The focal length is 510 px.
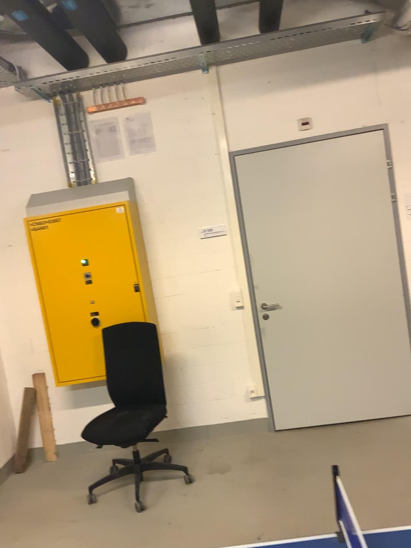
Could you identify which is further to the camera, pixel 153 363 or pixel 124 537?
pixel 153 363

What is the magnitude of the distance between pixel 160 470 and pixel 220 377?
0.86 meters

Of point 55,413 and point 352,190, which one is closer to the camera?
point 352,190

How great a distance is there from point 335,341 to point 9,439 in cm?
272

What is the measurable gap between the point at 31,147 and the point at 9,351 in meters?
1.67

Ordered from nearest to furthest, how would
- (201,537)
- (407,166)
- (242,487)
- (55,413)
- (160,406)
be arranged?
(201,537) → (242,487) → (160,406) → (407,166) → (55,413)

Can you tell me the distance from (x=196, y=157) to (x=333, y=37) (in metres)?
1.29

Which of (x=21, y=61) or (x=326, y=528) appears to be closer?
(x=326, y=528)

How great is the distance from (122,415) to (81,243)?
1288 mm

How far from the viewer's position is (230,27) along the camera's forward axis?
151 inches

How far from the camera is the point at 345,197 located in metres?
3.89

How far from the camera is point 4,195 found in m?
4.12

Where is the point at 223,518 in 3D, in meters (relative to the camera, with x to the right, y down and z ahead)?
(0.10, 1.41, 2.93)

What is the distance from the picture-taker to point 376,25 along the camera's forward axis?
3.55m

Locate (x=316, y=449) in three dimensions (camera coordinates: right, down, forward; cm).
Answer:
(80, 126, 366)

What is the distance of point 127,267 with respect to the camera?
3776mm

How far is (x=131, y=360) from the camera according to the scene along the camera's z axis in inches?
145

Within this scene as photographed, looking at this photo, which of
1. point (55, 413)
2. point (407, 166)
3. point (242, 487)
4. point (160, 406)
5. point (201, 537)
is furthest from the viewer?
point (55, 413)

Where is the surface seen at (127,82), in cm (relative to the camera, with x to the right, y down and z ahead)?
(-58, -142, 379)

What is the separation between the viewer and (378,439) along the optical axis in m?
3.64

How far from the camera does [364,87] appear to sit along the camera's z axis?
383 cm

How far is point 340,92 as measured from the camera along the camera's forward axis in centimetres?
385

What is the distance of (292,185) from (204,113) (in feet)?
2.90
